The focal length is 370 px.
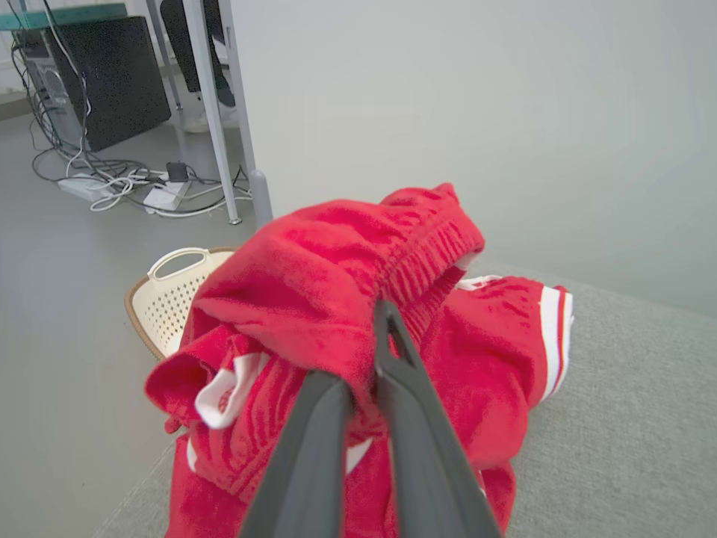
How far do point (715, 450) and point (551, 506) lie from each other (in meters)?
0.11

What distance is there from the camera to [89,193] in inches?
52.84

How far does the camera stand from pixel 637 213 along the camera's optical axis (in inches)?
20.84

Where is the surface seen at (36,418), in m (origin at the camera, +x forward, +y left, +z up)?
(0.686, 0.614, -0.285)

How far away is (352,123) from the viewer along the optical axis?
67.4 centimetres

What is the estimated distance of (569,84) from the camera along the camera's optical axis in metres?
0.49

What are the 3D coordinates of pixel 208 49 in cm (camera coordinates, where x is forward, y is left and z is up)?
(92.5, 36.6, 53.9)

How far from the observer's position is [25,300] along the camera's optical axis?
0.95 metres

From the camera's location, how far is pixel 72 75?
147.4 centimetres

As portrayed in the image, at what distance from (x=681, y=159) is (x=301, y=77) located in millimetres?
606

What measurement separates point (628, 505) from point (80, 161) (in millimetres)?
2050

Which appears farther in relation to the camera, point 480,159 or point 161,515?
point 480,159

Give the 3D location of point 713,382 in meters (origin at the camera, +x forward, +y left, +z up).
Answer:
(0.228, -0.244, -0.077)

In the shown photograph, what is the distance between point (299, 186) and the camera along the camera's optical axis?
2.659 ft

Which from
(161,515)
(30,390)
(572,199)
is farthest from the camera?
(30,390)

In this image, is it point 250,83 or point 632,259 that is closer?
point 632,259

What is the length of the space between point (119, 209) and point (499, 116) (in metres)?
1.29

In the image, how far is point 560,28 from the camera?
18.26 inches

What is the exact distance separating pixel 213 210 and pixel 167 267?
0.30 meters

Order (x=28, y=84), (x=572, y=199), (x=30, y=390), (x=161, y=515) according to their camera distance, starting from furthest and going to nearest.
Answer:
1. (x=28, y=84)
2. (x=30, y=390)
3. (x=572, y=199)
4. (x=161, y=515)

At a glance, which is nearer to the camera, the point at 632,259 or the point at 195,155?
the point at 632,259

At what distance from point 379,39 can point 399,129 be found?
0.14 meters

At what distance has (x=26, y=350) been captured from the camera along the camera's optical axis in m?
0.82
